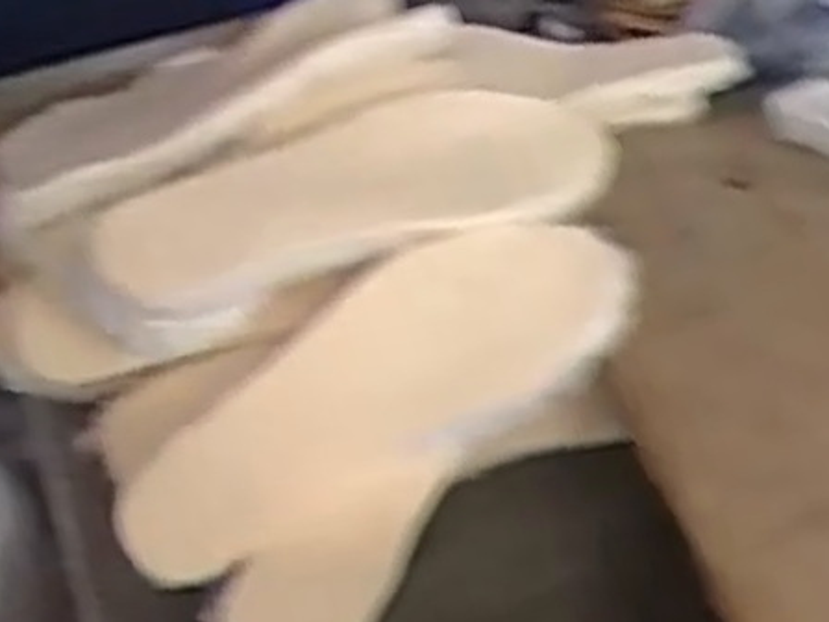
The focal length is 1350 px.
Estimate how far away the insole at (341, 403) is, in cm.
68.5
